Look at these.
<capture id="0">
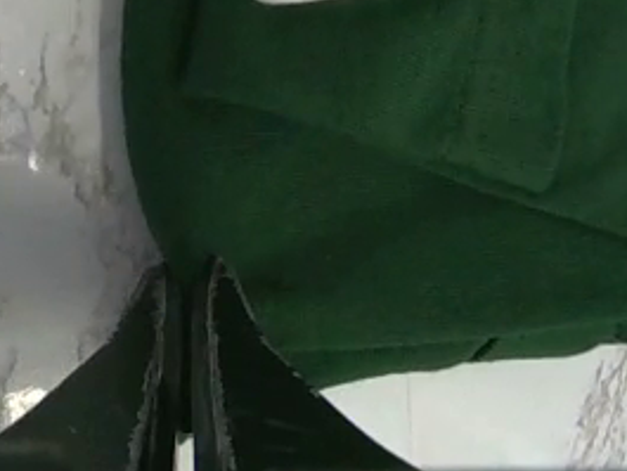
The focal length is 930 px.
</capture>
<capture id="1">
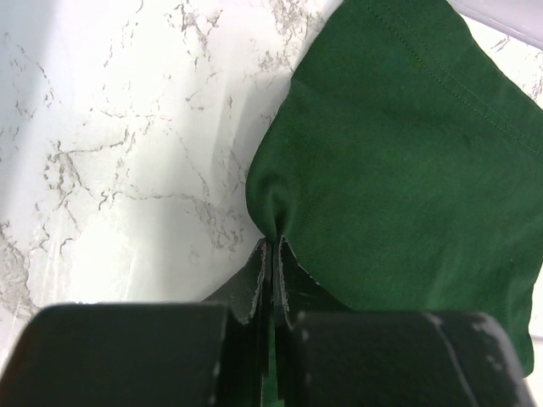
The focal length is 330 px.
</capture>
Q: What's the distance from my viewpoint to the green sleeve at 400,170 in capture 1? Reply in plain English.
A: It's roughly 6.6 inches from the lens.
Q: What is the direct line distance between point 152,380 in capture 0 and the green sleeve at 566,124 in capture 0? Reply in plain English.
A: Roughly 4.3 inches.
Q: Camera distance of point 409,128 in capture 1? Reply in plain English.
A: It's roughly 6.6 inches from the lens.
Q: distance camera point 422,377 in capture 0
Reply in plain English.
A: It's 7.8 inches away.
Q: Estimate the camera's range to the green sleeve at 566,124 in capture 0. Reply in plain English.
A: The green sleeve at 566,124 in capture 0 sits about 7.0 inches away.
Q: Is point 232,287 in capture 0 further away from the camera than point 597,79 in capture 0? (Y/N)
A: N
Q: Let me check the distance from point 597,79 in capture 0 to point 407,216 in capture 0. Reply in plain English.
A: ~1.9 inches
